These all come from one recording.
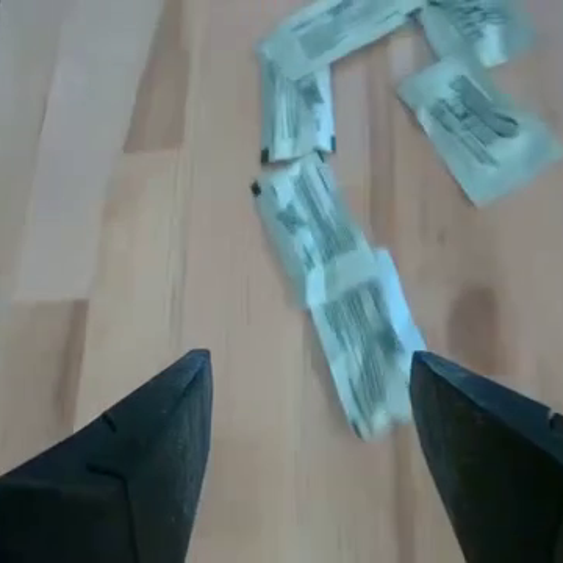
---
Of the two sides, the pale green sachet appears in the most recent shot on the right.
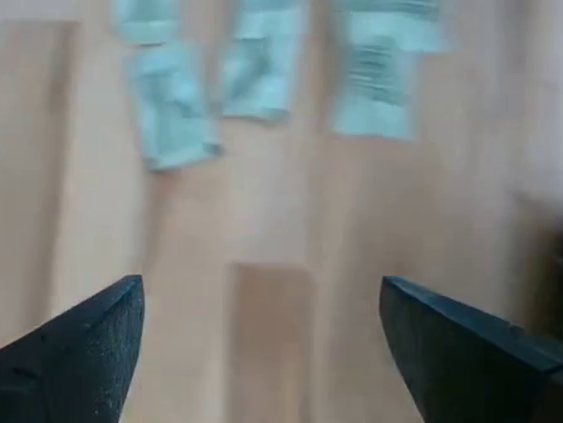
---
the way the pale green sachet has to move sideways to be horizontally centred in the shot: right.
